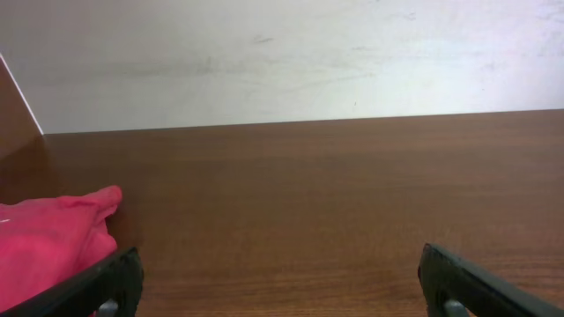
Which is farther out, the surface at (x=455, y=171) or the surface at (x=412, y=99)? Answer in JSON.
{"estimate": "surface at (x=412, y=99)"}

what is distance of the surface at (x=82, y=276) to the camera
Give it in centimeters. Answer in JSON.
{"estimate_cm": 7.2}

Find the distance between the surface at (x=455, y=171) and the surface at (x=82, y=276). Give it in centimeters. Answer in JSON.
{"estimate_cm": 47.6}

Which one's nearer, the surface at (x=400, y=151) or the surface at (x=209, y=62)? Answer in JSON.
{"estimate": "surface at (x=400, y=151)"}

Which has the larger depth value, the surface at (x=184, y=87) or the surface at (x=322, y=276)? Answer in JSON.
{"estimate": "surface at (x=184, y=87)"}

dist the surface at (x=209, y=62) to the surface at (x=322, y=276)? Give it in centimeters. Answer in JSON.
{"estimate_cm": 46.1}

